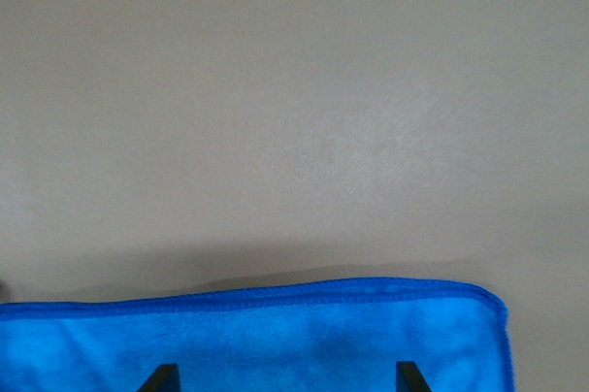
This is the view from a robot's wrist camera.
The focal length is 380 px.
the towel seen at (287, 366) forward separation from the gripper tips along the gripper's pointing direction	1.7 inches.
